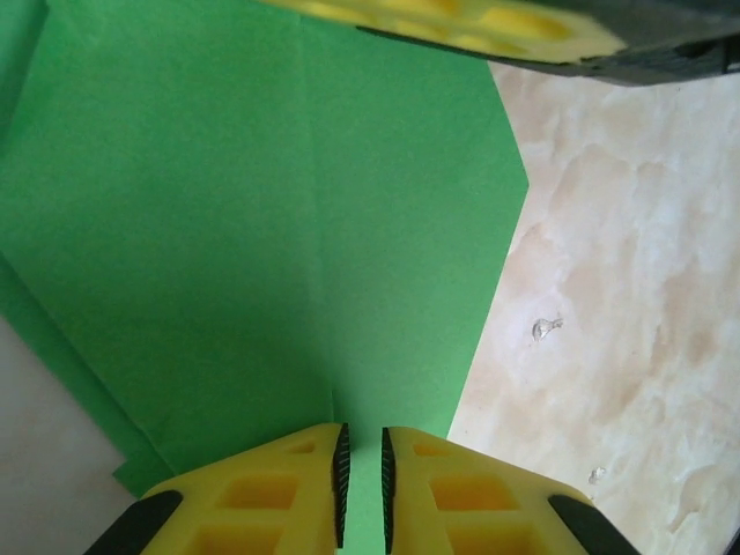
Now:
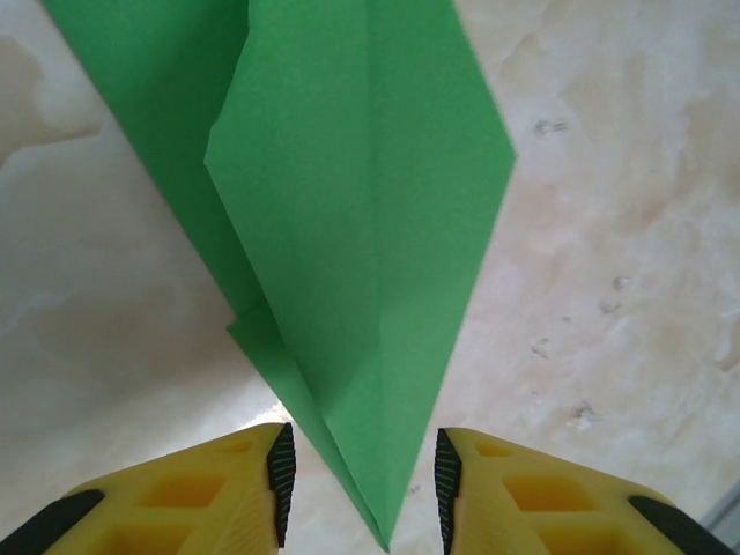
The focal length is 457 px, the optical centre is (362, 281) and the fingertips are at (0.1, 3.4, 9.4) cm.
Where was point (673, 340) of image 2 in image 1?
[635, 519]
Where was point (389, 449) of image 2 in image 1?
out of view
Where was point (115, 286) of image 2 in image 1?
out of view
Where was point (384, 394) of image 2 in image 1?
out of view
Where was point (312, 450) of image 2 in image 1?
out of view
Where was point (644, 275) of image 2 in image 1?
[617, 460]
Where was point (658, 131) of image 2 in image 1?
[641, 310]
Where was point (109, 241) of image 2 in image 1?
out of view
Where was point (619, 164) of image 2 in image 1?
[605, 352]
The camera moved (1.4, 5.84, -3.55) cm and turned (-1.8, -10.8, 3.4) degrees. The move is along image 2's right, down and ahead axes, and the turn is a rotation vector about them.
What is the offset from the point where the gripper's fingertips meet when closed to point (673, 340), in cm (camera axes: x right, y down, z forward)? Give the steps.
In image 1: (635, 519)
Lens distortion: small
With the camera's turn undone = (635, 519) rotated by (1.8, 10.8, -3.4) degrees = (778, 514)
Shift in y = 514 - 340 = 174 px
Pixels from centre = 514 - 281 = 233 px
Depth = (focal length * move down - pixels from centre * move ahead) / shift = (457 * 5.84 - 233 * (-3.55)) / 174 = (2668.88 - (-827.15)) / 174 = 3496.03 / 174 = 20.1 cm
Right of the camera: about 13.9 cm
Down from the camera: about 2.6 cm
From the fingertips = (right, down, depth) - fingertips = (13.9, 2.6, 20.1) - (0.1, 3.4, 9.4) = (13.8, -0.8, 10.7) cm
Between the fingers? no
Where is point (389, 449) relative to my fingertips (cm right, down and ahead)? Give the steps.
In image 1: out of view, so can't triangulate
Estimated depth: about 13.7 cm
Right of the camera = (x - centre x) * depth / focal length = (389 - 362) * 13.7 / 457 = 0.8 cm
Down from the camera = (y - centre y) * depth / focal length = (449 - 281) * 13.7 / 457 = 5.0 cm
From the fingertips = (right, down, depth) - fingertips = (0.8, 5.0, 13.7) - (0.1, 3.4, 9.4) = (0.7, 1.6, 4.3) cm
Between the fingers? no
